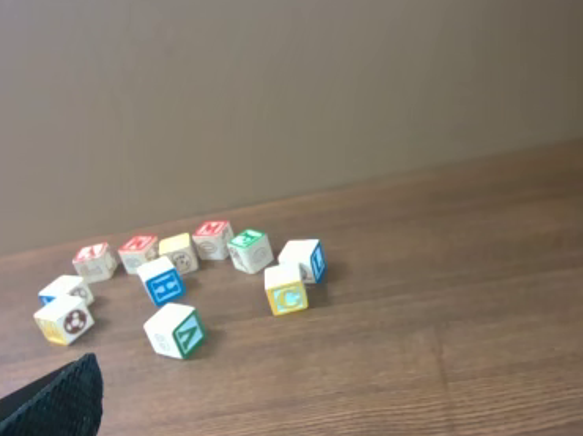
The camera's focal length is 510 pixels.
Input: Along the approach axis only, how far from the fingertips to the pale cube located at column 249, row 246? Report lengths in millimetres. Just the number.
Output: 351
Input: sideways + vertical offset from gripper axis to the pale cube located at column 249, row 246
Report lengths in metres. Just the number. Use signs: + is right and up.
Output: [-0.096, -0.171]
